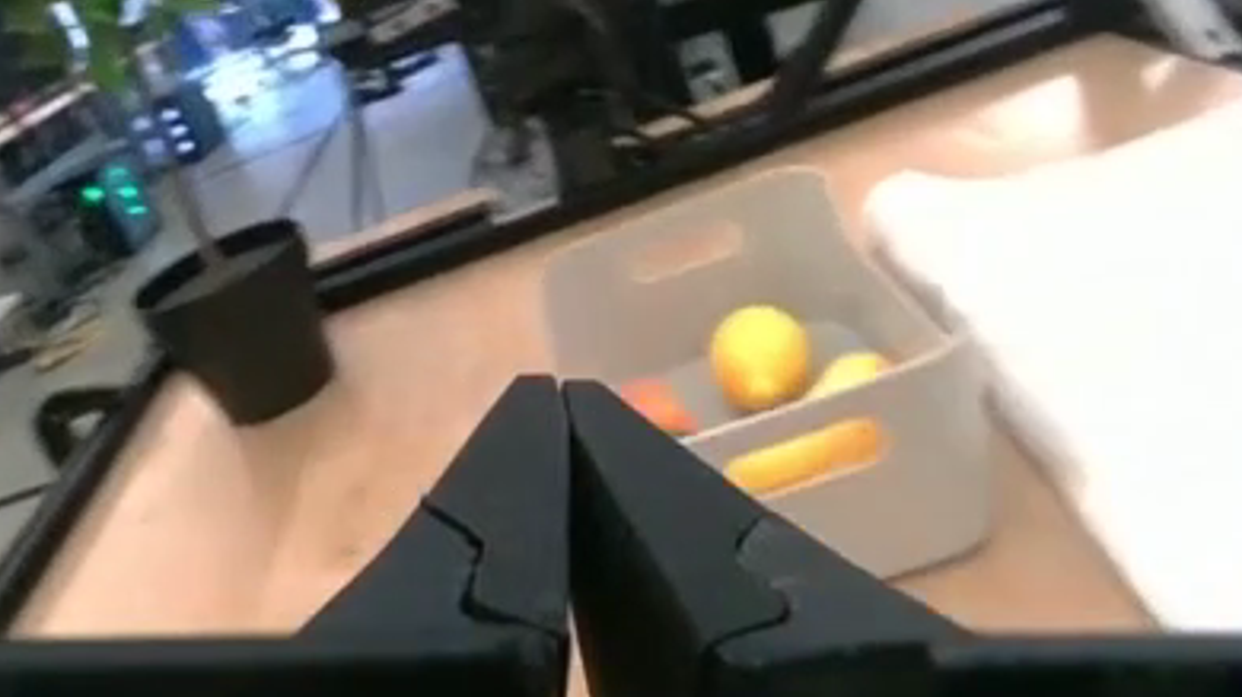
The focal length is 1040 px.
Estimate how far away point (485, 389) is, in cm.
56.5
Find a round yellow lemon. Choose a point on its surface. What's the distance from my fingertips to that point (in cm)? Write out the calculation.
Where the fingertips would meet: at (572, 436), depth ≈ 11.0 cm
Round yellow lemon: at (762, 351), depth ≈ 41.4 cm
Ahead = object depth - fingertip depth = 41.4 - 11.0 = 30.4 cm
Right of the fingertips ≈ 10.5 cm
Down from the fingertips ≈ 1.9 cm
Total distance = sqrt(ahead^2 + right^2 + down^2) = sqrt(30.4^2 + 10.5^2 + 1.9^2) = 32.2 cm
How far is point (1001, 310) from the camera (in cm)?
40.4
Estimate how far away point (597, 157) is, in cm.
74.6
